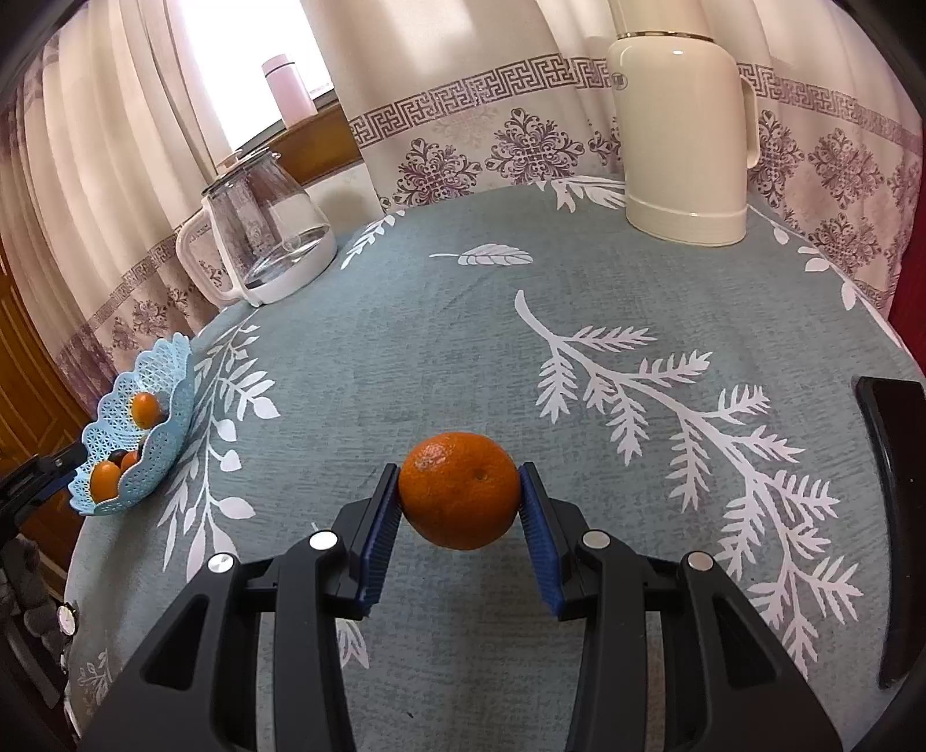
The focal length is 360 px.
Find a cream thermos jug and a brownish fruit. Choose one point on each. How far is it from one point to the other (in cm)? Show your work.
Cream thermos jug: at (676, 170), depth: about 20.6 cm
Brownish fruit: at (458, 481), depth: about 10.1 cm
Gap in the image plane: about 26.0 cm
Depth gap = 20.6 - 10.1 = 10.5 cm
Distance = sqrt(gap in the image plane^2 + depth gap^2) = sqrt(26.0^2 + 10.5^2) = 28.0 cm
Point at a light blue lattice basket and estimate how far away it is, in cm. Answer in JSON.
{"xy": [162, 372], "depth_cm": 29.8}
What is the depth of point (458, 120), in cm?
41.7
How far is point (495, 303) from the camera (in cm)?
23.8
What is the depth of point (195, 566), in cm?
15.3
